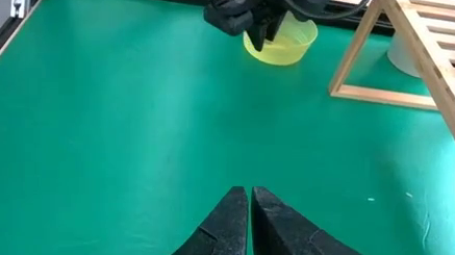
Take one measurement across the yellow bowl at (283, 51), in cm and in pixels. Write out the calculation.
True size ≈ 11.7 cm
Edge pixels: (253, 55), (315, 26)
Apparent size = sqrt((315 - 253)^2 + (55 - 26)^2) = 68 px
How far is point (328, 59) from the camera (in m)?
0.578
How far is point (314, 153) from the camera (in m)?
0.433
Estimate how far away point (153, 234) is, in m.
0.331
